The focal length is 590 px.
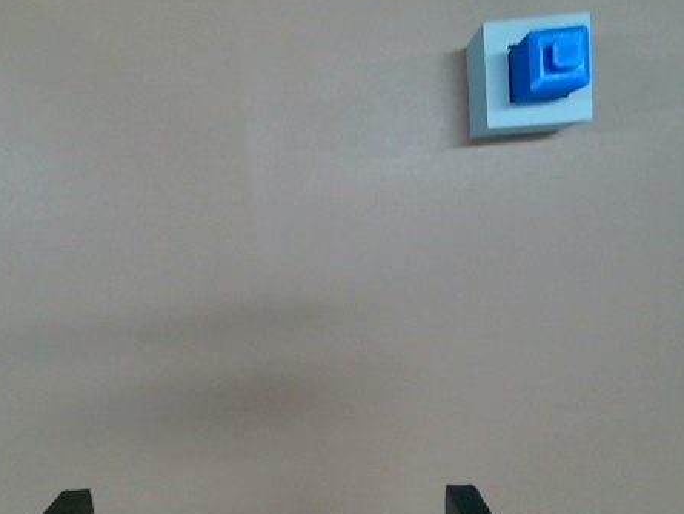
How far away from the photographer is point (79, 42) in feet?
1.993

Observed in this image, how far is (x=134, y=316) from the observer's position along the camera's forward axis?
0.634 m

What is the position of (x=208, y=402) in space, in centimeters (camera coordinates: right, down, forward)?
(-14.8, 16.0, 64.1)

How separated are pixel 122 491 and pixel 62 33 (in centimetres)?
50.4

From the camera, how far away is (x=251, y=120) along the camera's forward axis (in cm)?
61.2

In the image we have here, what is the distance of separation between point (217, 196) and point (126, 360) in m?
0.208

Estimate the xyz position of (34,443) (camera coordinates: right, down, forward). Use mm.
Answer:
(-352, 214, 649)

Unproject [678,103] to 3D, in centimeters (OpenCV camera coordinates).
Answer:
(33.2, -15.1, 60.4)

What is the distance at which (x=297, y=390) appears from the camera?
63.8cm

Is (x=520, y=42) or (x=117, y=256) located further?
(x=117, y=256)

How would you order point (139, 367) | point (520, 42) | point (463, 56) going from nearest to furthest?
1. point (520, 42)
2. point (463, 56)
3. point (139, 367)

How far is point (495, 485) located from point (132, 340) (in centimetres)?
42.7

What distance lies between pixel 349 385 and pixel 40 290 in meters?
0.354

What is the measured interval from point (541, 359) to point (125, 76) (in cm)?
52.7

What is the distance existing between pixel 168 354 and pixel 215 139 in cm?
23.8

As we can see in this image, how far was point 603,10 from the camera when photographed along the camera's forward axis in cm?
59.7

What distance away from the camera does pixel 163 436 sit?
64.6 centimetres

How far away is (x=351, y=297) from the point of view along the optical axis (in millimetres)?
628

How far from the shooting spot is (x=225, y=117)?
24.10 inches

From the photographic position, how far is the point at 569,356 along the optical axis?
630 millimetres

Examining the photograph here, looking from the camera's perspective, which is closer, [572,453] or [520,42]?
[520,42]

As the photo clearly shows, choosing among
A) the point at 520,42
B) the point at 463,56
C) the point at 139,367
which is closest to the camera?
the point at 520,42

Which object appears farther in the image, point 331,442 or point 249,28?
point 331,442
